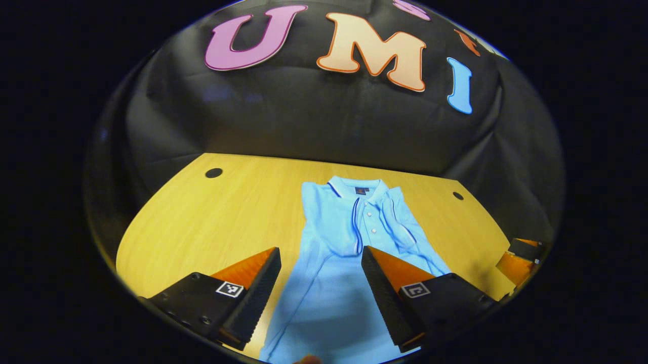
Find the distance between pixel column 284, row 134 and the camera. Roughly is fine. Depth: 44 cm.
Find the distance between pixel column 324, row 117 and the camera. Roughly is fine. Depth: 41 cm.
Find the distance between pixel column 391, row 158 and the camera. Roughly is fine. Depth: 51 cm.
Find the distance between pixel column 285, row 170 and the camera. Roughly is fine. Depth: 43 cm.
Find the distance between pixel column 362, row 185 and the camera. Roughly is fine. Depth: 41 cm.
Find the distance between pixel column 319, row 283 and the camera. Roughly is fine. Depth: 18 cm.
